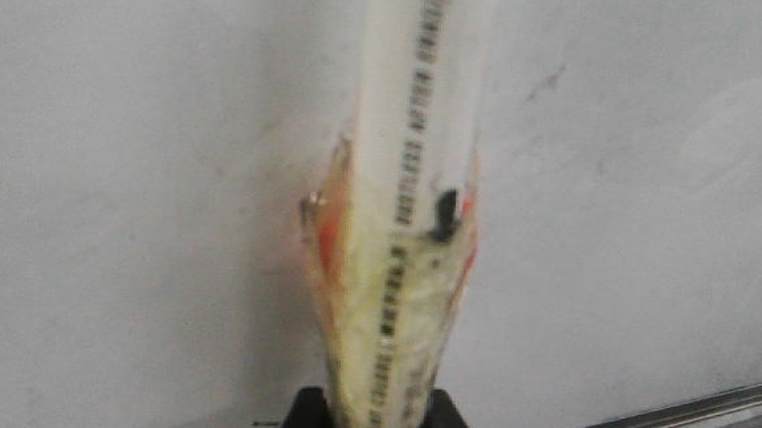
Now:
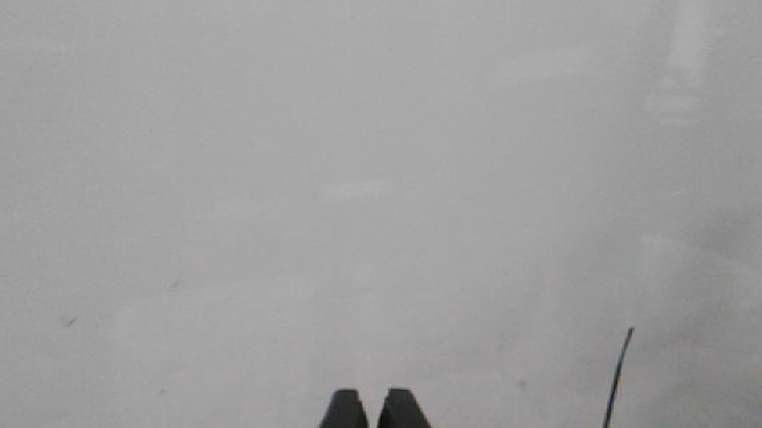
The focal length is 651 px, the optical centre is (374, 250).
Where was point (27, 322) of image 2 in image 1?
out of view
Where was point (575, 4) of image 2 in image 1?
out of view
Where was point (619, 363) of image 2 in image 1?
out of view
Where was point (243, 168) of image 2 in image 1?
out of view
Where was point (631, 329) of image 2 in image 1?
out of view
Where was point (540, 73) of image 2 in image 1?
out of view
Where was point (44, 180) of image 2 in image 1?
out of view
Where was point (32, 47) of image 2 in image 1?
out of view
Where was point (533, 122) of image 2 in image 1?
out of view
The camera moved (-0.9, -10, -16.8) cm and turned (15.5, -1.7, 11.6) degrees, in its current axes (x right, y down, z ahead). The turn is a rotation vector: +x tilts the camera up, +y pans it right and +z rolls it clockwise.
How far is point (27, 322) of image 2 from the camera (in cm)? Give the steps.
Match in image 1: out of view, so can't triangulate
Depth ≈ 18.9 cm
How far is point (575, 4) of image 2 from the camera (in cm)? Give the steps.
Match in image 1: out of view, so can't triangulate
Depth ≈ 24.9 cm
